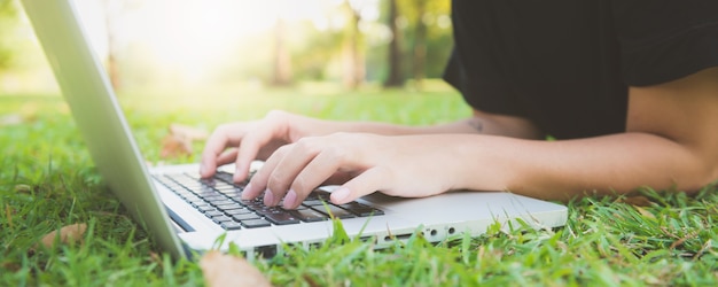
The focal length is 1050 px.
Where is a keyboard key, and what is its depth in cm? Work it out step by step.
Location: (334, 211)
Opposite edges: (312, 207), (354, 216)
Span in the image = √((354 − 312)² + (216 − 207)²) = 43 px
Actual span ≈ 2.7 cm
Distance from the camera = focal length × actual span / span in the image = 1050 × 2.7 / 43 = 65.9 cm
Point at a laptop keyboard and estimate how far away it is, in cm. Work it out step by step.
Location: (255, 210)
Opposite edges: (154, 176), (383, 212)
Span in the image = √((383 − 154)² + (212 − 176)²) = 232 px
Actual span ≈ 14.7 cm
Distance from the camera = focal length × actual span / span in the image = 1050 × 14.7 / 232 = 66.5 cm
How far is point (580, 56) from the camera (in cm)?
89.0
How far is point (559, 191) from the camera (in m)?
0.754
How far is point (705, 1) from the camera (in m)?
0.713
